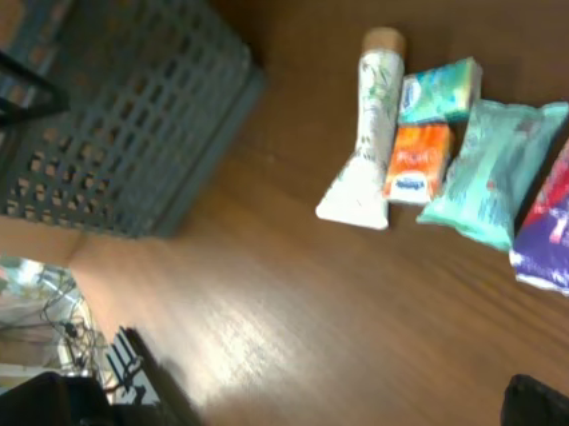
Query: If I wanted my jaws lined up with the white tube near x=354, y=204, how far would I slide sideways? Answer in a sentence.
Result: Relative to the jaws, the side-to-side position of the white tube near x=354, y=204 is 7.3 cm to the right.
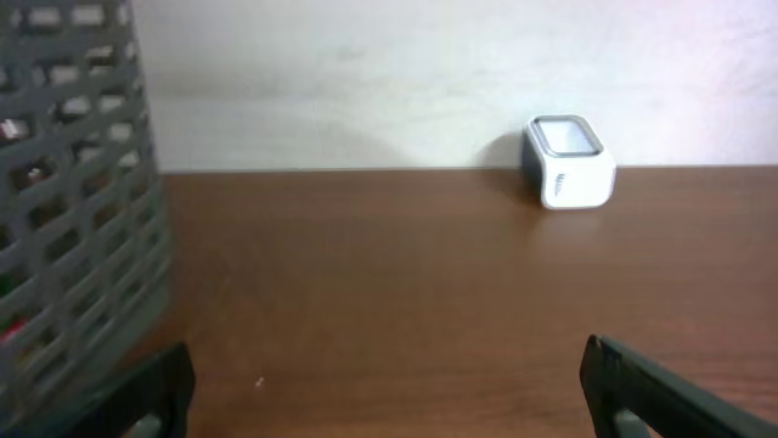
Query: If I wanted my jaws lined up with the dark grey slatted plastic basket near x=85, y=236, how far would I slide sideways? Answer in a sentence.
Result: Relative to the jaws, the side-to-side position of the dark grey slatted plastic basket near x=85, y=236 is 18.6 cm to the left.
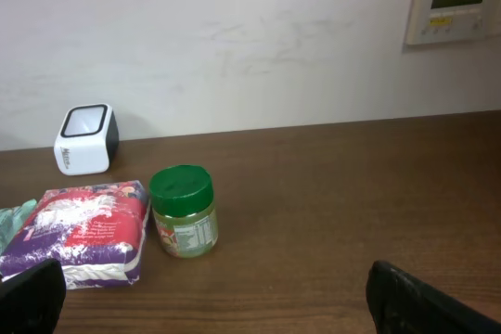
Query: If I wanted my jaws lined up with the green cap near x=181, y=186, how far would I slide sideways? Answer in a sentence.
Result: Relative to the jaws, the side-to-side position of the green cap near x=181, y=186 is 3.3 cm to the left.
